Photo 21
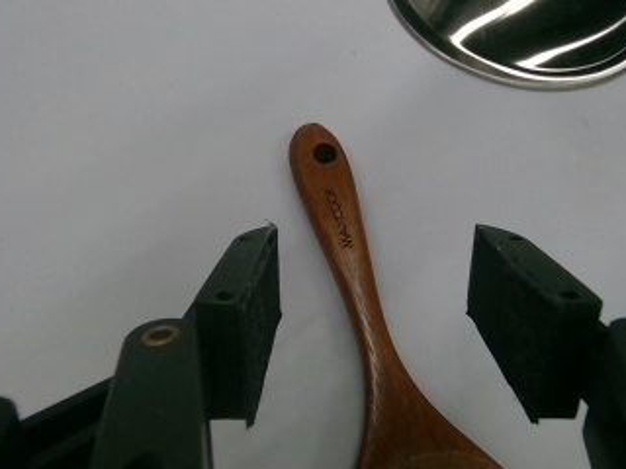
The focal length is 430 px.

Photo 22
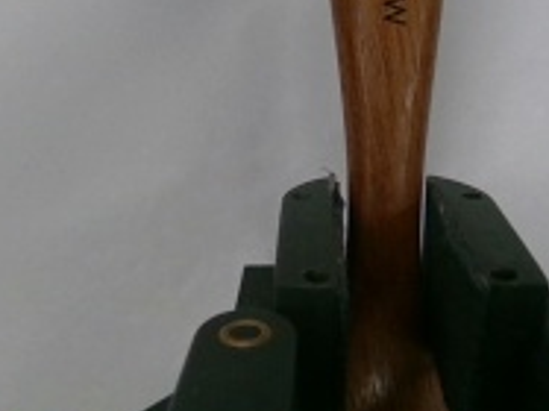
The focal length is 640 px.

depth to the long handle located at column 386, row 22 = 88 millimeters
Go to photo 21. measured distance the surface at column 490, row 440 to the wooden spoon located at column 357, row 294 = 66 millimeters
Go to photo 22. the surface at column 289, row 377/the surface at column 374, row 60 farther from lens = The surface at column 374, row 60
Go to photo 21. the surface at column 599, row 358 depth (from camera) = 67 millimeters
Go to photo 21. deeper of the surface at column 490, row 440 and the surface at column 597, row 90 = The surface at column 597, row 90
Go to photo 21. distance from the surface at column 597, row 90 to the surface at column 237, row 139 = 172 millimeters
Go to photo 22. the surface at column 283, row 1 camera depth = 145 millimeters
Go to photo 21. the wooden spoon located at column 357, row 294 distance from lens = 149 millimeters
